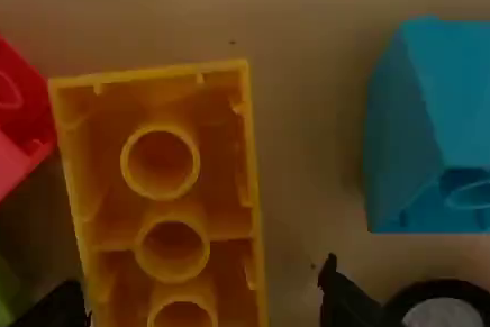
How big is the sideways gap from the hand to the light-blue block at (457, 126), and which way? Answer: right by 40mm
